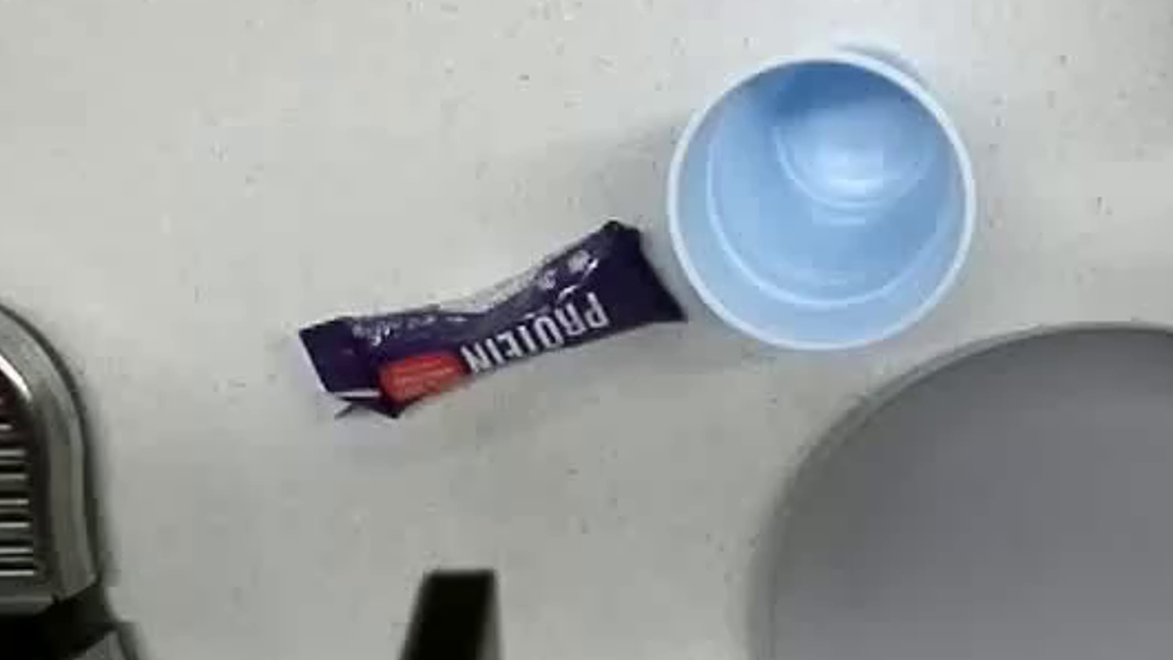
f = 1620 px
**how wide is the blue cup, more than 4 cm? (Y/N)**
Y

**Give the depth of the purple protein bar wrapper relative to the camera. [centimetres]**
approximately 62.2 cm

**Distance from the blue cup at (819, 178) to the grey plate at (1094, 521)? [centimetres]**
approximately 17.7 cm

